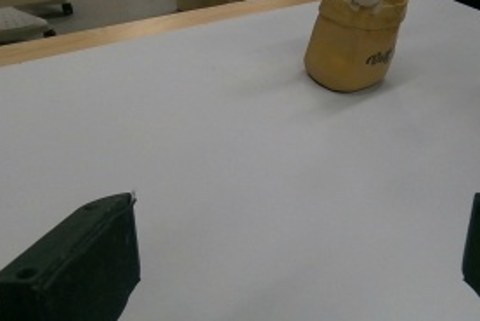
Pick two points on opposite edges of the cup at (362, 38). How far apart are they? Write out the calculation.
Actual size ≈ 7.3 cm
Opposite edges: (315, 24), (393, 47)
Size in the image = √((393 − 315)² + (47 − 24)²) = 81 px
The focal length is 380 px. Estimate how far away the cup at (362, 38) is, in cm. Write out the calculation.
Depth = focal length × actual size / size in the image = 380 × 7.3 / 81 = 34.2 cm
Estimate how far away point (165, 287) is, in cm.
19.4
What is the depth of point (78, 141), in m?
0.273
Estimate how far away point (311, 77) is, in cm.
37.0
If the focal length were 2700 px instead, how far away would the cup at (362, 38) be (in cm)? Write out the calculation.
Depth = focal length × actual size / size in the image = 2700 × 7.3 / 81 = 243.3 cm
